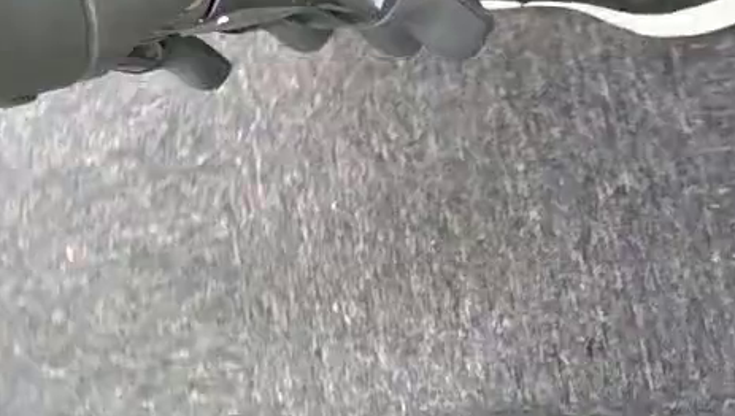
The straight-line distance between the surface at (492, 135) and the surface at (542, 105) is 2.0 inches.
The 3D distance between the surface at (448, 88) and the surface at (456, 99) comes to 0.5 inches.
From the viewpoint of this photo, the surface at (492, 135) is 24.7 inches away.
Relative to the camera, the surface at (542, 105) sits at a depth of 23.8 inches.
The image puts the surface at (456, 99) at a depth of 25.4 inches.
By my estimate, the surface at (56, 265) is 36.8 inches from the camera.
